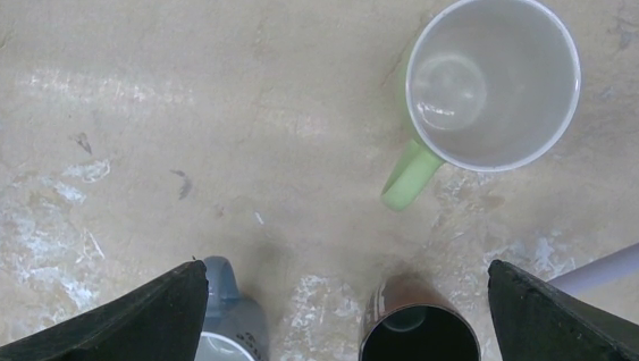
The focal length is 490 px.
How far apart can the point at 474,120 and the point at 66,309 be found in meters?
0.311

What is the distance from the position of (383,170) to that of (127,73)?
0.179 meters

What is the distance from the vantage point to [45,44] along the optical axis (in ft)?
1.088

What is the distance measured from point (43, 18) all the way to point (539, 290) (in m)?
0.340

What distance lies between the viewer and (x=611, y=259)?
0.256 metres

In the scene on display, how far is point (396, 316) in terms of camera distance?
0.341 meters

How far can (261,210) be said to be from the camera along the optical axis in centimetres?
34.0

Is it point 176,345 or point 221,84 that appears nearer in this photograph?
point 176,345

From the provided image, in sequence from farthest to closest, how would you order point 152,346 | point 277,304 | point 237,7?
point 277,304
point 237,7
point 152,346

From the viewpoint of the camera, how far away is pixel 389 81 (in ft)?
1.069

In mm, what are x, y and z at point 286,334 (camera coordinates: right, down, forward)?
(-23, 111, 350)

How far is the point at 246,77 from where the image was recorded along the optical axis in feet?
1.080

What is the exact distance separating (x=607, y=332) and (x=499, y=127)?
22.0 centimetres

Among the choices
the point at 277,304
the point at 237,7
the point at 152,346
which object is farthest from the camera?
the point at 277,304

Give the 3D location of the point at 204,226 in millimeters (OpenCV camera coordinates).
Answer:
(-78, 32, 343)

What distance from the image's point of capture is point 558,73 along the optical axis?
0.233 m

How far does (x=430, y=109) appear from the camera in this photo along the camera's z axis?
12.70 inches

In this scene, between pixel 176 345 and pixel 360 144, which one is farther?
pixel 360 144

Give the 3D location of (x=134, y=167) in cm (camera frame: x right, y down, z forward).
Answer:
(-12.3, -0.8, 33.9)

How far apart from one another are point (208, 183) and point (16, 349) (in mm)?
257

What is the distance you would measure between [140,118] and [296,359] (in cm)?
19.9

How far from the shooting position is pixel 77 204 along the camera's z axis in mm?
344

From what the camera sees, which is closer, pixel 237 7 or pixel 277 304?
pixel 237 7
